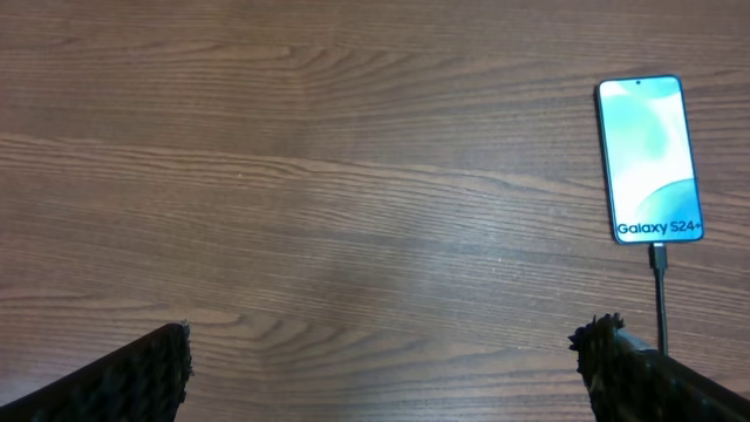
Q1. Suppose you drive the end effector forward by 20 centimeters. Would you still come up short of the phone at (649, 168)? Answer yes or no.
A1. yes

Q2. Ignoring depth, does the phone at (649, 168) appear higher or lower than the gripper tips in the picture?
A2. higher

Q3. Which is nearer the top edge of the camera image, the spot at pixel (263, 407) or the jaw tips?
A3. the jaw tips

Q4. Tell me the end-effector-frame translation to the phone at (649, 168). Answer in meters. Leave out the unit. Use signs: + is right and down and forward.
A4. +0.254, +0.045, +0.263

